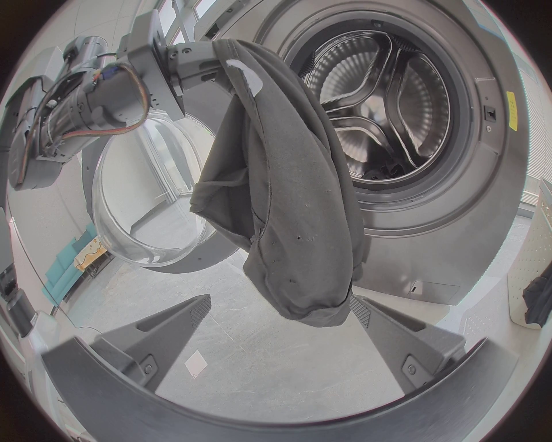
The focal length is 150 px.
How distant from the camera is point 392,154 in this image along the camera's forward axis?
37.4 cm

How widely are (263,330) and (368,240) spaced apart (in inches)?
15.52

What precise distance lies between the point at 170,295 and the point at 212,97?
2.809 feet

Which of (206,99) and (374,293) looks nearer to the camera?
(206,99)

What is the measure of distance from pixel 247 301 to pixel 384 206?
0.51 m

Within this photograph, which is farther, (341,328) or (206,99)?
(341,328)

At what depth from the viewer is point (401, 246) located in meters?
0.25

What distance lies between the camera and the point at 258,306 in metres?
0.47

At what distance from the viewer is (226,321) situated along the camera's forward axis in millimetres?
448

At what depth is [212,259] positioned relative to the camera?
1.119ft

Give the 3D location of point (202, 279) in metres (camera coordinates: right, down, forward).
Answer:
(-0.368, 0.293, 0.664)

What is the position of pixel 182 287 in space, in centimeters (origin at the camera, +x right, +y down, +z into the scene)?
(-48.8, 34.7, 65.3)

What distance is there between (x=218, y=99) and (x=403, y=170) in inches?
16.42

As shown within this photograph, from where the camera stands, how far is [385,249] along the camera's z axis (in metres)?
0.28

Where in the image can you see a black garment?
(287, 189)

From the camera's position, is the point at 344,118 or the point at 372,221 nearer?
the point at 372,221

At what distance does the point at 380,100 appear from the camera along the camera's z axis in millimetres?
297

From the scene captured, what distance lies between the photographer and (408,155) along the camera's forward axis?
34.7cm

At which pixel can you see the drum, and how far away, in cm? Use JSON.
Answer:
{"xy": [385, 170], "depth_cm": 31.4}
